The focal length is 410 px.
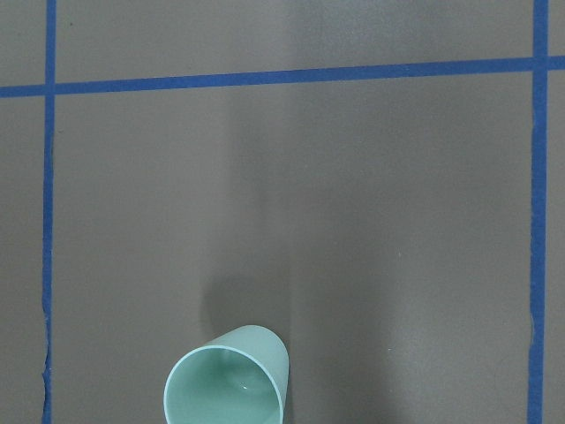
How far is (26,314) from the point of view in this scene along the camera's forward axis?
1.221 ft

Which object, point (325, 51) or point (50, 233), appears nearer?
point (325, 51)

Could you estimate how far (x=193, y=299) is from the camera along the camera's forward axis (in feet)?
1.127

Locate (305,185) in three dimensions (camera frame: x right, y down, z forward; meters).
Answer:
(0.018, -0.020, 0.327)

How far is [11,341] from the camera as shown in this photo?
375 mm

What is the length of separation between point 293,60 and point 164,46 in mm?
113

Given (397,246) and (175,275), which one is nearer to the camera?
(397,246)

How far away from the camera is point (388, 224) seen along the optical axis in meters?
0.315

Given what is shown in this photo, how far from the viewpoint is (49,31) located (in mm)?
368

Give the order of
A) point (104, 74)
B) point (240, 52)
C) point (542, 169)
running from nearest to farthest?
1. point (542, 169)
2. point (240, 52)
3. point (104, 74)

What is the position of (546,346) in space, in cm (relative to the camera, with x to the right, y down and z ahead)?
(19.2, 9.9, 29.5)

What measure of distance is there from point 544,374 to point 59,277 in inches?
15.85

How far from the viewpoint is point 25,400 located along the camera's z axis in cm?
37.2

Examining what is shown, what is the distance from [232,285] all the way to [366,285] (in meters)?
0.109

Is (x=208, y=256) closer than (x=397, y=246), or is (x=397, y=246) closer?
(x=397, y=246)

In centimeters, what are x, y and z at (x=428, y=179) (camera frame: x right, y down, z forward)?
(11.1, -2.3, 31.0)

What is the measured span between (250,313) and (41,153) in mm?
239

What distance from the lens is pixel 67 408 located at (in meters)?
0.364

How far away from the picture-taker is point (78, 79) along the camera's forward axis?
0.363m

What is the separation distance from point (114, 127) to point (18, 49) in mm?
124

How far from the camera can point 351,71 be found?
1.050ft

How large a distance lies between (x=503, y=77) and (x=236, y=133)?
0.208 metres

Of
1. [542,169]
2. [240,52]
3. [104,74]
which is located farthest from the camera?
[104,74]
